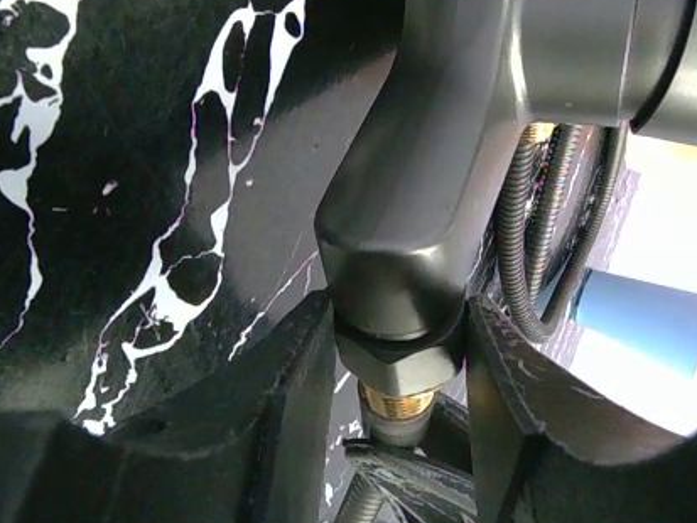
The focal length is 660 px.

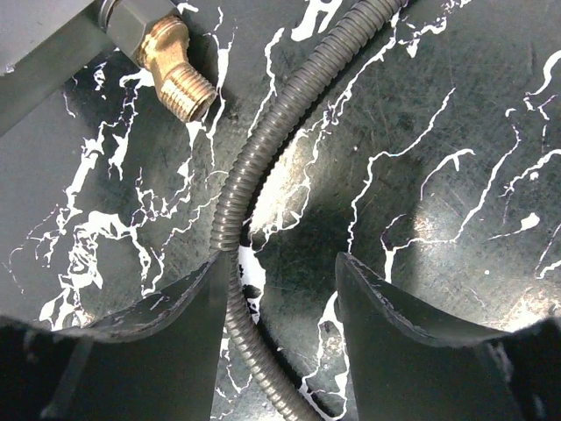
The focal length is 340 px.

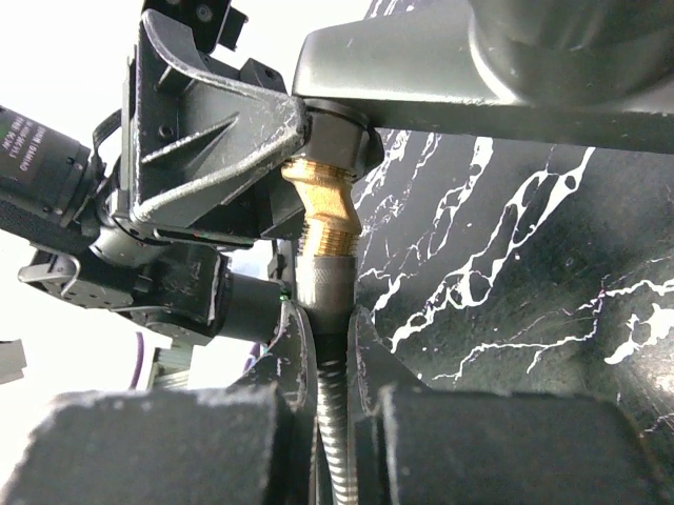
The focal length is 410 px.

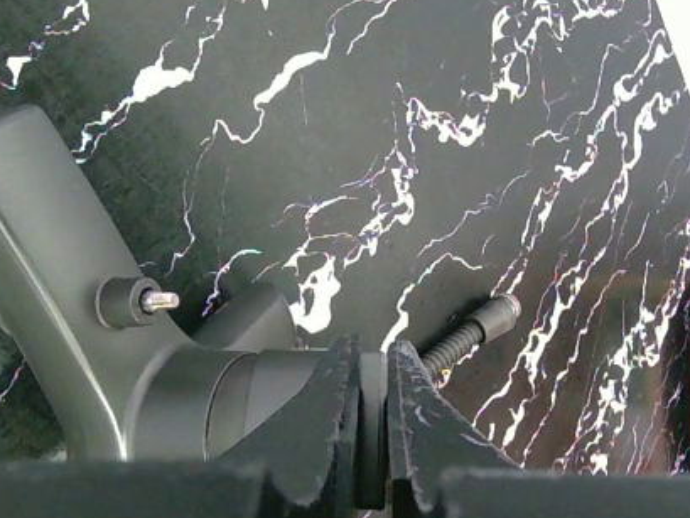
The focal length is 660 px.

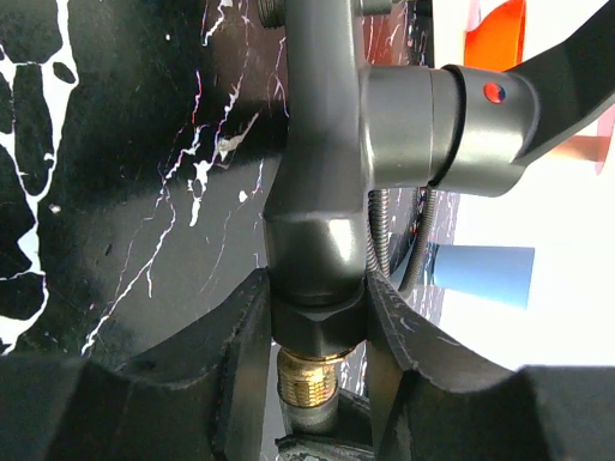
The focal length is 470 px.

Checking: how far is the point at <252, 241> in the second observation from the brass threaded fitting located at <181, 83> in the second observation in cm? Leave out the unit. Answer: 7.5
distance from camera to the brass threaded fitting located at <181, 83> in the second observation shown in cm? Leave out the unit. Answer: 13.8
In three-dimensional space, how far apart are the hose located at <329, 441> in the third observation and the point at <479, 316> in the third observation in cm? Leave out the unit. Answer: 9.8
